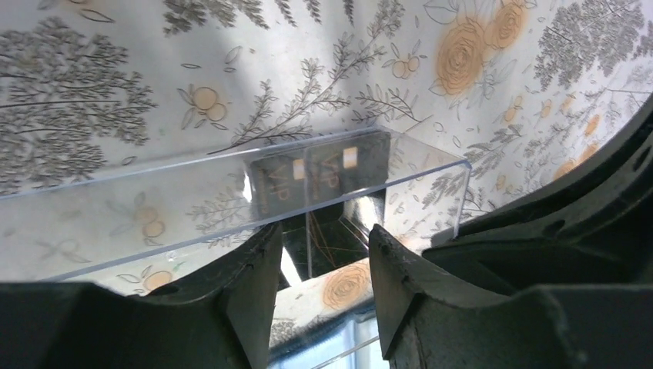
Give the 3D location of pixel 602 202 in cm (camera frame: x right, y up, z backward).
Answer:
(8.0, -0.4, -9.5)

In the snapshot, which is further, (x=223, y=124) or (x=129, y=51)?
(x=223, y=124)

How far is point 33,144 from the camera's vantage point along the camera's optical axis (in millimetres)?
120

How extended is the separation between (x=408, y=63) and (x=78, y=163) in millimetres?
165

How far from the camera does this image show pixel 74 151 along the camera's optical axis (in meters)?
0.13

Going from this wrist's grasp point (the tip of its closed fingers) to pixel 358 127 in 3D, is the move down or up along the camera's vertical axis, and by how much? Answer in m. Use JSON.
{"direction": "up", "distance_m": 0.053}

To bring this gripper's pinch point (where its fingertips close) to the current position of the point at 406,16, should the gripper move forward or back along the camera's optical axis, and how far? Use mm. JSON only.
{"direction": "forward", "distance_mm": 22}

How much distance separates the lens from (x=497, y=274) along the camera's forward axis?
14.1cm

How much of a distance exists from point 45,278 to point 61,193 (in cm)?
4.1

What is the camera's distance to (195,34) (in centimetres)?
13.0

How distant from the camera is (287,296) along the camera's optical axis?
0.710ft

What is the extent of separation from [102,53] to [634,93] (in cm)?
45.4

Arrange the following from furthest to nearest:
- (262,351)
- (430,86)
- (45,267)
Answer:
(430,86), (45,267), (262,351)

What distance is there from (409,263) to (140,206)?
0.12 m

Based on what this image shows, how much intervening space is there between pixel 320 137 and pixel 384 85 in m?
0.05

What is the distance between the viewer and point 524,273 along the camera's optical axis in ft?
0.43

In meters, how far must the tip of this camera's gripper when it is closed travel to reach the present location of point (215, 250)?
0.07

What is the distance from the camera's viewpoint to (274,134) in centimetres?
16.4

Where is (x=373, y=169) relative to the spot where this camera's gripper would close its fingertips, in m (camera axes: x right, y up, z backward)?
(0.023, 0.027, -0.001)

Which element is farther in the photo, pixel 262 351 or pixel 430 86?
pixel 430 86

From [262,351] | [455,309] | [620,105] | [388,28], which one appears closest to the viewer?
[455,309]

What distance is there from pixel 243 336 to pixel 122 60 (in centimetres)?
10.8

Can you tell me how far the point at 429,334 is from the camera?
0.06 m

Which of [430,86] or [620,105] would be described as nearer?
[430,86]

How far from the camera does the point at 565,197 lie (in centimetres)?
12.7

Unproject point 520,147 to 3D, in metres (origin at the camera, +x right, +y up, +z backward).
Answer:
(0.161, 0.034, -0.276)

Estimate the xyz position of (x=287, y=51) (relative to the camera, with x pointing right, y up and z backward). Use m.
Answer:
(-0.018, 0.062, -0.150)
